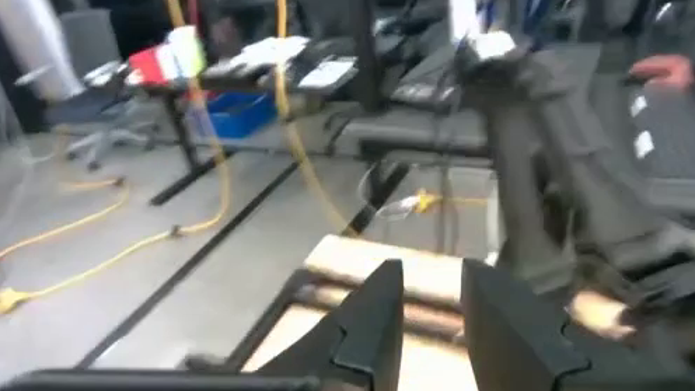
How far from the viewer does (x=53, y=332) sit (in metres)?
2.235

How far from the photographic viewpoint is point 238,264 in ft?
8.144

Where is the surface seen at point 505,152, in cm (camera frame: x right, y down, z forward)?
(17.4, -4.8, 48.8)

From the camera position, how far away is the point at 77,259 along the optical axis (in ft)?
9.095

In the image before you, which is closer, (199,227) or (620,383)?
(620,383)

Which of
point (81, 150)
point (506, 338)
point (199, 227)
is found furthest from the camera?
point (81, 150)

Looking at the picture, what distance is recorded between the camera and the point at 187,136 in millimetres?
3387

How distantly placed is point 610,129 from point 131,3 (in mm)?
4867

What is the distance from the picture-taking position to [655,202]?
2.361 feet

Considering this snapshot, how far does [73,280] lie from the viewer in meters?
2.578

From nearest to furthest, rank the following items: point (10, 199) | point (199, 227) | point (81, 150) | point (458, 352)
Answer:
point (458, 352) < point (199, 227) < point (10, 199) < point (81, 150)

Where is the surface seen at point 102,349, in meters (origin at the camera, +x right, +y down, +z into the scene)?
(-1.088, 0.690, 2.085)

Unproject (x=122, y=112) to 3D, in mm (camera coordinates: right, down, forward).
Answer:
(-2068, -763, 4333)

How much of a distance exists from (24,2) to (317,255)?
4.866m

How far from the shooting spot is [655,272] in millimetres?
331

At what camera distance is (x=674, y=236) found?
340 mm

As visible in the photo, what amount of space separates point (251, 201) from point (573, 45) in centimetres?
226.0

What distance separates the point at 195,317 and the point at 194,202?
1.172 m

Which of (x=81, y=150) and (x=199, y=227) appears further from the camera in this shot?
(x=81, y=150)

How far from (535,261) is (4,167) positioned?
497.7 cm

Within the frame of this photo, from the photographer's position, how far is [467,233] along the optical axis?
2.172 metres

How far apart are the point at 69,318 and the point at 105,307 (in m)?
0.170

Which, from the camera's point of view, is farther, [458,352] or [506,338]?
[458,352]
